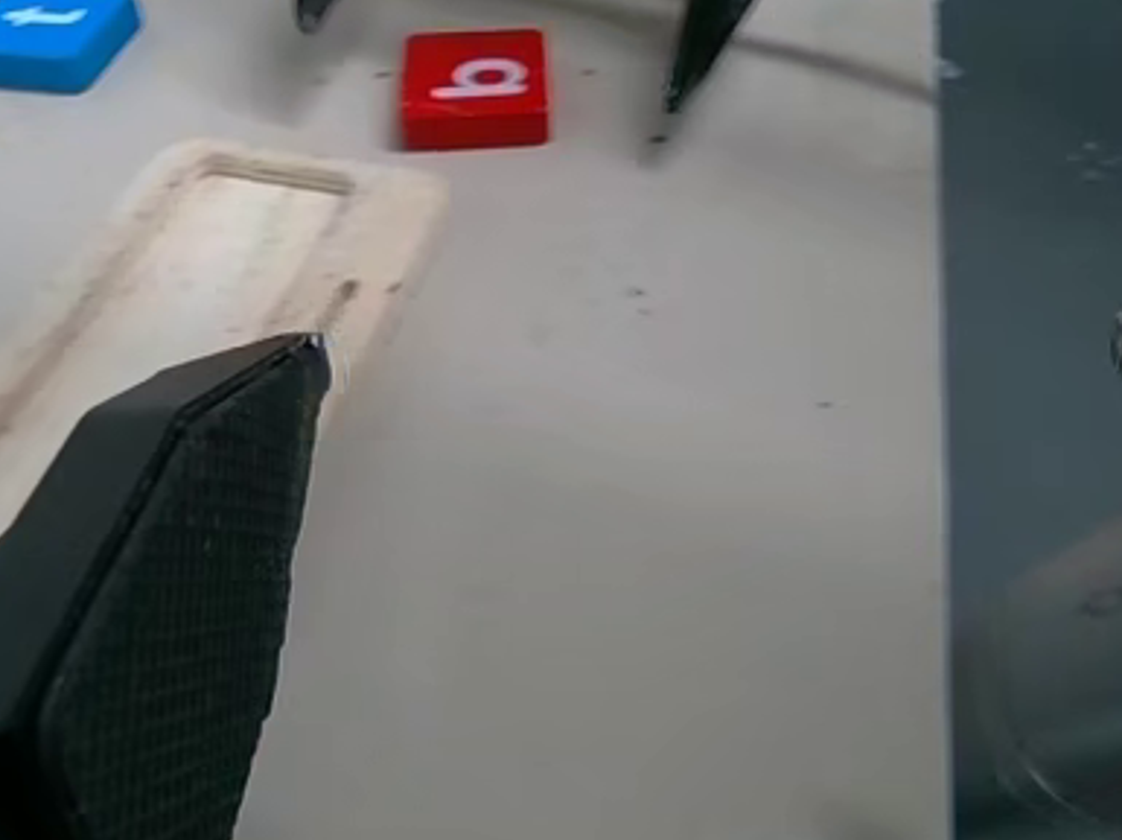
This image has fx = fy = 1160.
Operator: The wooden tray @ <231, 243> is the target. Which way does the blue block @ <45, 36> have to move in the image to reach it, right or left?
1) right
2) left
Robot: 1)
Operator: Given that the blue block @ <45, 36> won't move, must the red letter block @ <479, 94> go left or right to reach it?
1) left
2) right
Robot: 1)
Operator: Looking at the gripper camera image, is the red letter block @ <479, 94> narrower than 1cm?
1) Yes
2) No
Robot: 2)
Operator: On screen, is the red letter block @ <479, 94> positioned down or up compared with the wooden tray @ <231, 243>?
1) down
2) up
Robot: 2)
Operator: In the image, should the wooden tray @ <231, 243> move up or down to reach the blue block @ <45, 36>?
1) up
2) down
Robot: 1)
